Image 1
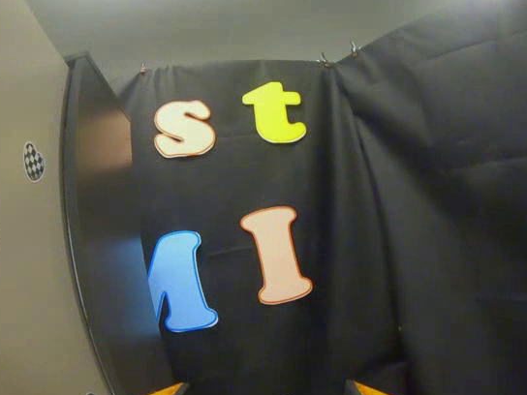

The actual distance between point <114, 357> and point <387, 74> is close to 1038 mm.
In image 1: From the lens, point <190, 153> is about 930 mm away.
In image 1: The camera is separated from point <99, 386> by 270 mm.
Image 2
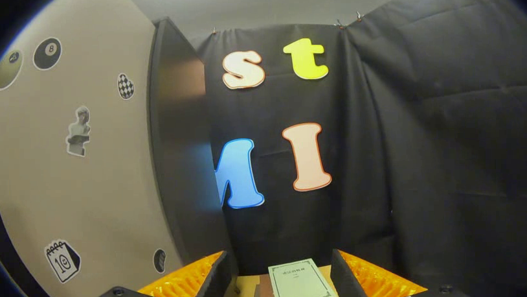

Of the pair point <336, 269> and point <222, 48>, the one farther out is point <222, 48>.
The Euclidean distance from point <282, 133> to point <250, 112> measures 166 mm.
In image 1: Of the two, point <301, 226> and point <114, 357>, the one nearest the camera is point <114, 357>.
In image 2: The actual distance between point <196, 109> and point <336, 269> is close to 539 mm.
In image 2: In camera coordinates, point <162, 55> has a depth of 345 mm.
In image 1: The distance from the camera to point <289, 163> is 976 mm.
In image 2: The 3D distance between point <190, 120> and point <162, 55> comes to 208 mm.
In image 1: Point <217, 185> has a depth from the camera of 918 mm.
